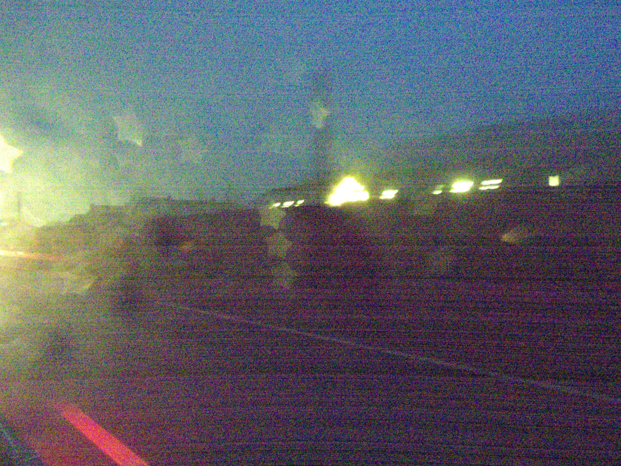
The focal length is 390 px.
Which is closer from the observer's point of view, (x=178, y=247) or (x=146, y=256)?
(x=178, y=247)

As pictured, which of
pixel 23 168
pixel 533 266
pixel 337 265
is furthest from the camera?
pixel 337 265

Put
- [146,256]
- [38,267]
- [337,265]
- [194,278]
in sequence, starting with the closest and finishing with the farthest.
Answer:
[337,265] → [194,278] → [146,256] → [38,267]

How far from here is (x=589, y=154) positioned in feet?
18.0

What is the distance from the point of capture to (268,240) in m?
9.71

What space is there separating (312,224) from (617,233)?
17.6 ft

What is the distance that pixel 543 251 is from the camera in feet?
19.1

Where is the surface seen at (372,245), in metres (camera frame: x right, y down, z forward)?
(1.22, 0.23, 7.74)

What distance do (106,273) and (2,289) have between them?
414 cm

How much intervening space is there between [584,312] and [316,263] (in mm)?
5050

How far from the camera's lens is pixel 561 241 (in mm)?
5663

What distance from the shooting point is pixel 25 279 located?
14.9 metres

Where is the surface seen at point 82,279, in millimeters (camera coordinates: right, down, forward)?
(-8799, 1740, 14819)

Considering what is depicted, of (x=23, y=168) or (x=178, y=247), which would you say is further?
(x=178, y=247)

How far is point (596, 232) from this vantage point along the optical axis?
5.38 meters

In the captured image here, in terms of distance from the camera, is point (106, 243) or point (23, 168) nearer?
point (23, 168)

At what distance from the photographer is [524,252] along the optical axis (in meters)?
5.91

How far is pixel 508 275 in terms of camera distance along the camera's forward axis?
6146 mm

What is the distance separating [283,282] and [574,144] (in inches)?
210

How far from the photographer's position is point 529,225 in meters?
5.91

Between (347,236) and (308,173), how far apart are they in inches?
1674

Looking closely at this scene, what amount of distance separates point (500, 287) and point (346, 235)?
3166 millimetres

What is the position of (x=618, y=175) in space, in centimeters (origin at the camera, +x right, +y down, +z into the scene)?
(435, -79, 551)
